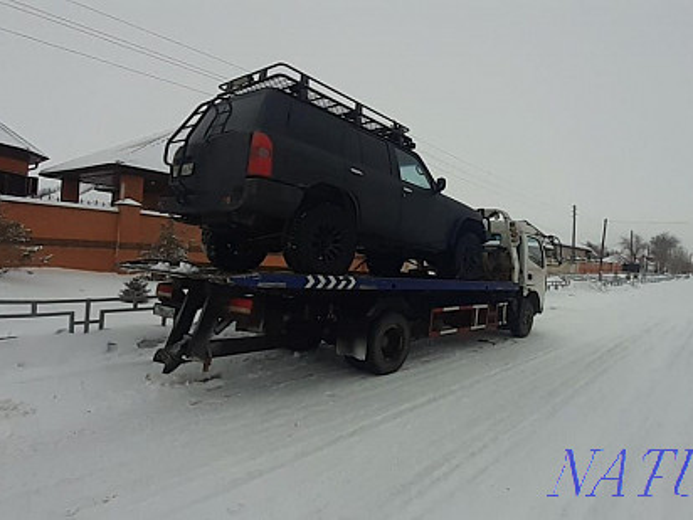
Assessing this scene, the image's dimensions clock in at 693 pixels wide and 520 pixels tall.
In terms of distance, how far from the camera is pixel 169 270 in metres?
5.82

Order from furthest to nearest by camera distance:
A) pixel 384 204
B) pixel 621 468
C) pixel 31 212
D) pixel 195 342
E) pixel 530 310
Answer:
pixel 31 212 > pixel 530 310 > pixel 384 204 > pixel 195 342 > pixel 621 468

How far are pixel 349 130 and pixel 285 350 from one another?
3185mm

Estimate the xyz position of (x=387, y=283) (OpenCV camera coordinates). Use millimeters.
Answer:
(510, 284, 6202)

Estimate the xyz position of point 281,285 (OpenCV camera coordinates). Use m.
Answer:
(-0.60, 0.24, 5.02)

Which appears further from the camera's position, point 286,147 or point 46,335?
point 46,335

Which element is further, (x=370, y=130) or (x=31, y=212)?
(x=31, y=212)

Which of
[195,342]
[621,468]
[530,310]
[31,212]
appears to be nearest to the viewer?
[621,468]

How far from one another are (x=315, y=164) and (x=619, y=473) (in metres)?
3.90

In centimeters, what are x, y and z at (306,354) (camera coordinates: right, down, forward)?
(-53, 132, 735)

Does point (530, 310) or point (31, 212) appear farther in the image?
point (31, 212)

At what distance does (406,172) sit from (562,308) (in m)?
12.4

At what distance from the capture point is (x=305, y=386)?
19.3 feet

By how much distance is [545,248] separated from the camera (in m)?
11.0

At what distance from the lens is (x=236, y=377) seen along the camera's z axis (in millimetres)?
6116

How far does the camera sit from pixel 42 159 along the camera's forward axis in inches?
832

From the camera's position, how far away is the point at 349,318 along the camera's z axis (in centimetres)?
622

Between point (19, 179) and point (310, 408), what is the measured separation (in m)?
19.6

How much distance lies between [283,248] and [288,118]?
131 cm

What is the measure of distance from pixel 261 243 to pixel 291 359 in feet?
5.58

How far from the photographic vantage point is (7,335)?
7.23 m

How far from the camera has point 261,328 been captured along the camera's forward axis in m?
5.47

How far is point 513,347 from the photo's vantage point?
28.7 feet
